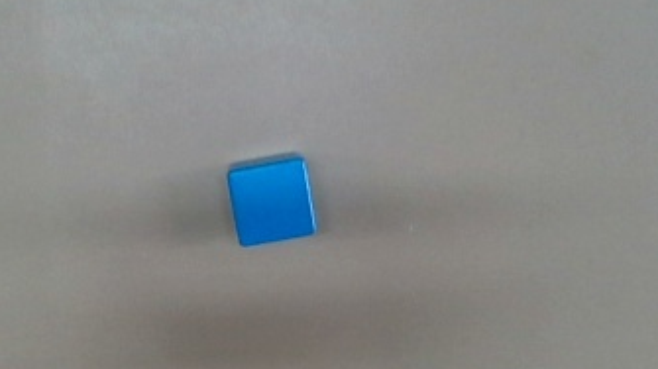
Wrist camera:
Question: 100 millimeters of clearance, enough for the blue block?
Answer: yes

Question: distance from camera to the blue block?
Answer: 478 millimeters, roughly.

